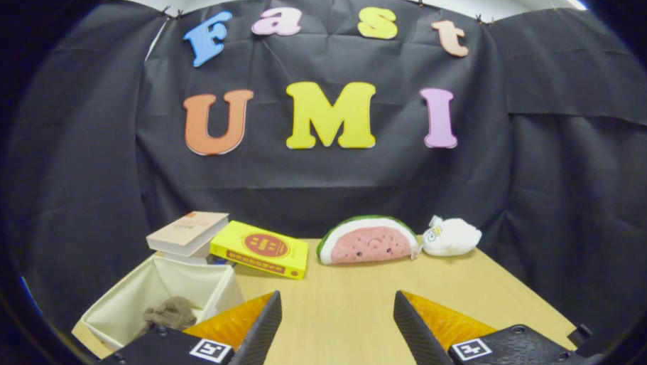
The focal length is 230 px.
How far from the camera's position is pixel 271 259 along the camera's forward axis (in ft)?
1.813

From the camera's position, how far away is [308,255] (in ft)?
2.266

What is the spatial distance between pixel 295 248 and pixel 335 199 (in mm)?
348

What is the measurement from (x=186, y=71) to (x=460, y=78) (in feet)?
4.418

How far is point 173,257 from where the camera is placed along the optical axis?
504 mm

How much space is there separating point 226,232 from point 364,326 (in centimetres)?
47.3

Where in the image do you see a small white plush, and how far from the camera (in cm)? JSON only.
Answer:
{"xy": [449, 237], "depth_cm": 59.8}

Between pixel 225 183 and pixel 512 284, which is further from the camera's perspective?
pixel 225 183

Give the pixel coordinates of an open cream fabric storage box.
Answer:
[125,304]

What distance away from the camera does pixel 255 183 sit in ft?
3.045

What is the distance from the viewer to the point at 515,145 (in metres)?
0.803

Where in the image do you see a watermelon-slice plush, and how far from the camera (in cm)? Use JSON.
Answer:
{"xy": [368, 241], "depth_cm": 60.7}

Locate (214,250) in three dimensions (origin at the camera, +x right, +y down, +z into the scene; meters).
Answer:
(-0.295, 0.199, 0.534)

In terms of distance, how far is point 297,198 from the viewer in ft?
3.056

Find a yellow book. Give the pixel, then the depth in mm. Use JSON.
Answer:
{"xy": [261, 249], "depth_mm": 583}

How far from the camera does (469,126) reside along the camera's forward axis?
0.879 metres

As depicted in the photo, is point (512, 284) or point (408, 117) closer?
point (512, 284)

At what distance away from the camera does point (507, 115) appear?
81.8 centimetres

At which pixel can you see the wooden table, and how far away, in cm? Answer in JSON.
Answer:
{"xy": [338, 334], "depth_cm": 34.1}

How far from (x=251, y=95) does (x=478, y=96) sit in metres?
1.058

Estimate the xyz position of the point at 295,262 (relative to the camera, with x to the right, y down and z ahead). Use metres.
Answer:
(-0.077, 0.240, 0.571)

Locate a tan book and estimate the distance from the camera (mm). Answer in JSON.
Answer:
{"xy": [189, 233], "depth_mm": 584}
